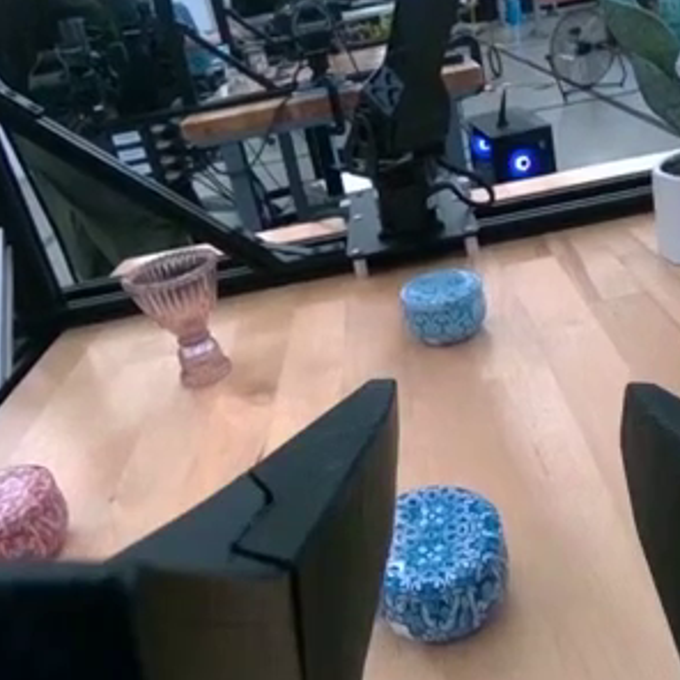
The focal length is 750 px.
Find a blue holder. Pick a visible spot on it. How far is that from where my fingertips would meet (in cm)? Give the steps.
Where the fingertips would meet: pixel (520, 413), depth ≈ 10.9 cm
Blue holder: pixel (444, 582), depth ≈ 29.0 cm
Ahead = object depth − fingertip depth = 29.0 − 10.9 = 18.1 cm
Right of the fingertips ≈ -1.2 cm
Down from the fingertips ≈ 9.7 cm
Total distance = √(ahead² + right² + down²) = √(18.1² + (-1.2)² + 9.7²) = 20.6 cm
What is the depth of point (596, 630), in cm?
30.0
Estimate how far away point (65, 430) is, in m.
0.531
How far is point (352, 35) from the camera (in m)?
2.139
